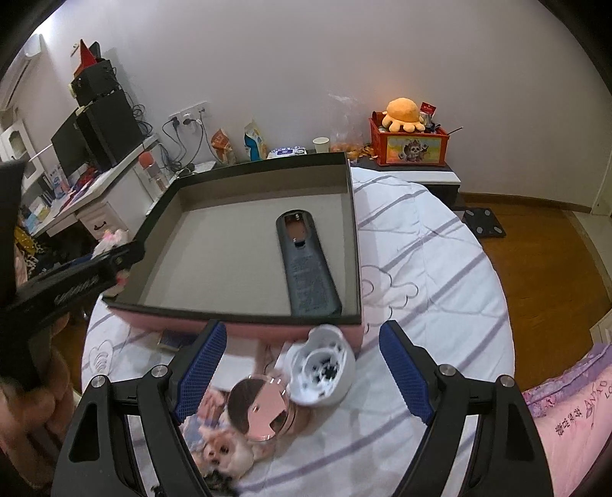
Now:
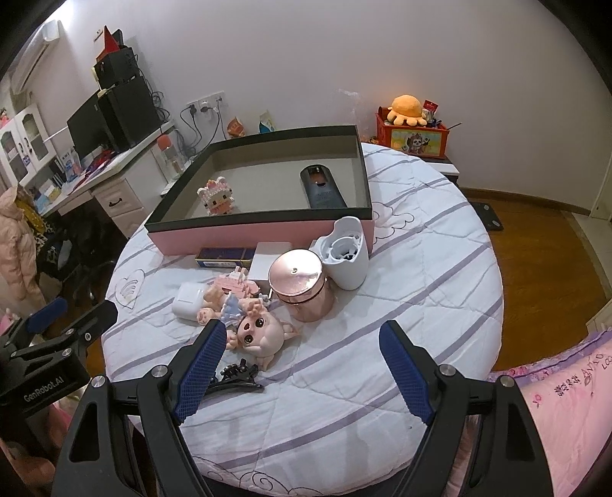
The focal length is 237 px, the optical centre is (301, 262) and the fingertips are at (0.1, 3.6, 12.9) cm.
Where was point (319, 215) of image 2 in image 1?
[291, 321]
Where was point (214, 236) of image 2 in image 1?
[173, 323]
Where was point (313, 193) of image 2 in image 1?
[289, 258]
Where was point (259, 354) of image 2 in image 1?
[229, 473]
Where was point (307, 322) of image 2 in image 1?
[281, 438]
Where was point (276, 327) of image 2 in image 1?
[244, 454]
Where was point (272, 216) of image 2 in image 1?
[238, 318]
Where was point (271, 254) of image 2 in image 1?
[238, 356]
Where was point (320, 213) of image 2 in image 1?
[292, 319]
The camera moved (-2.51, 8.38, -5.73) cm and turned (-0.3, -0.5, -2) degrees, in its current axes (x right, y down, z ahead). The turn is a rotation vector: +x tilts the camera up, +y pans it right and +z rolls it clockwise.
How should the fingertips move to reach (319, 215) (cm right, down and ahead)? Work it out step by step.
Same point in image 1: (291, 321)
Lens distortion: small
Corrected for the turn = (291, 321) rotated by (0.3, 0.5, 2) degrees = (291, 319)
Disparity in y = 319 - 215 = 104 px
Pixels from centre = 319 - 262 = 57 px
Depth = (focal length * move down - pixels from centre * move ahead) / disparity = (237 * 8.38 - 57 * (-5.73)) / 104 = (1986.06 - (-326.61)) / 104 = 2312.67 / 104 = 22.2 cm
Right of the camera = (x - centre x) * depth / focal length = (319 - 301) * 22.2 / 237 = 1.7 cm
Down from the camera = (y - centre y) * depth / focal length = (215 - 262) * 22.2 / 237 = -4.4 cm
Offset = (right, down, depth) - fingertips = (1.7, -4.4, 22.2) - (0.1, 3.6, 12.9) = (1.6, -8.0, 9.3) cm
Is that point where the fingertips would close? no
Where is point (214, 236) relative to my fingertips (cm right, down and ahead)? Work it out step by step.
Same point in image 1: (173, 323)
Lens distortion: too large to triangulate
Depth by eye: about 25.6 cm
Right of the camera: about -10.0 cm
Down from the camera: about -3.0 cm
Offset = (right, down, depth) - fingertips = (-10.0, -3.0, 25.6) - (0.1, 3.6, 12.9) = (-10.1, -6.6, 12.7) cm
Is that point where the fingertips would close? no
